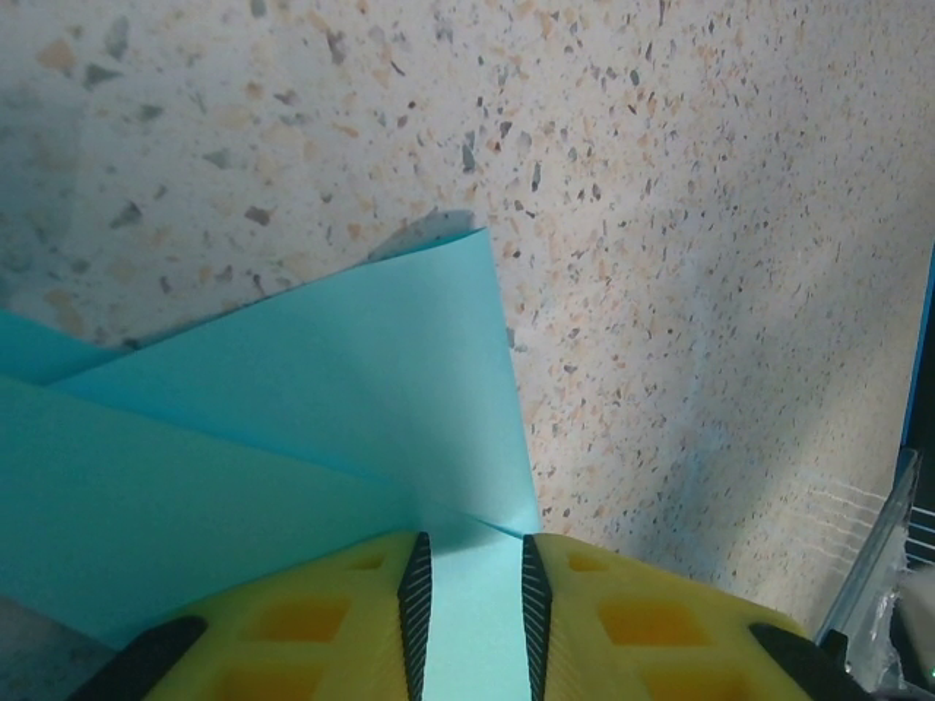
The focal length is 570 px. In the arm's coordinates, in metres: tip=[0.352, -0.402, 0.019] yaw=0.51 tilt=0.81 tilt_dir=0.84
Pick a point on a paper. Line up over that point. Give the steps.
Paper: pixel (294, 411)
Where the gripper would land: (443, 539)
Offset right in the image ≈ -0.025 m
Offset up in the image ≈ 0.030 m
Image right, in the arm's axes = (cos(yaw), sin(yaw)) = (cos(0.51), sin(0.51)) = (0.873, 0.488)
Image up, in the arm's axes = (-sin(yaw), cos(yaw)) = (-0.488, 0.873)
Move = offset right · image right + offset up · image up = -0.025 · (0.873, 0.488) + 0.030 · (-0.488, 0.873) = (-0.036, 0.014) m
Target = tip + move = (0.352, -0.402) + (-0.036, 0.014) = (0.316, -0.388) m
Distance to move = √((-0.036)² + 0.014²) = 0.039 m
Lined up before moving (within 0.02 m)? 0.039 ≥ 0.02, so no
